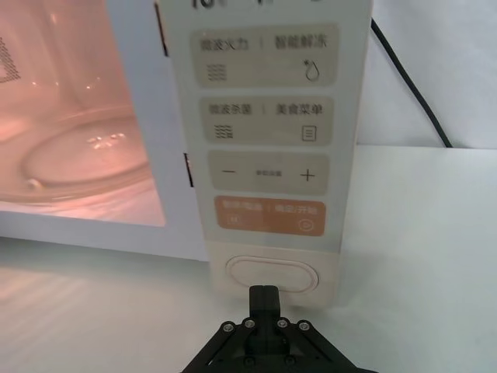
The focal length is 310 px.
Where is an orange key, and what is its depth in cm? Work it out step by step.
Position in the image: (269, 217)
Edge pixels: (216, 212), (324, 219)
Size in the image = √((324 - 216)² + (219 - 212)²) = 108 px
Physical size ≈ 5.8 cm
Distance = focal length × physical size / size in the image = 310 × 5.8 / 108 = 16.6 cm
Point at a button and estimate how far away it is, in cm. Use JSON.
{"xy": [270, 273], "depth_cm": 18.7}
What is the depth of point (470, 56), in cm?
34.0
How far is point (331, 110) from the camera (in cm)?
12.6
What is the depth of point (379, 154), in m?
0.401
